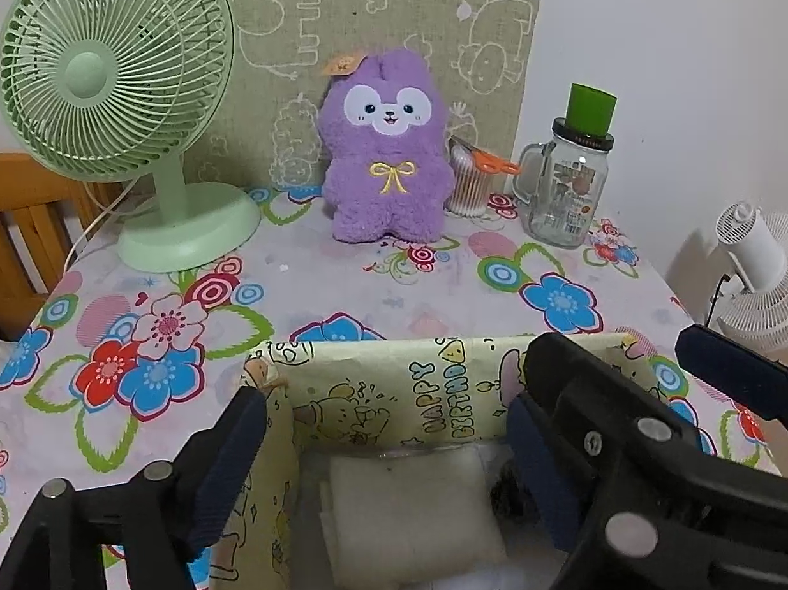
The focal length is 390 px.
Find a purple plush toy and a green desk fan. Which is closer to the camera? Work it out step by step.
Purple plush toy: at (388, 179), depth ≈ 37.4 cm
Green desk fan: at (116, 50), depth ≈ 18.2 cm
Comparison: 18.2 < 37.4
Answer: green desk fan
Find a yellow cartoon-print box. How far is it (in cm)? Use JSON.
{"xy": [413, 392], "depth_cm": 18.0}
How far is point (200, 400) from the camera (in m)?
0.25
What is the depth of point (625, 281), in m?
0.39
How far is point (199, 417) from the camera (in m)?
0.24
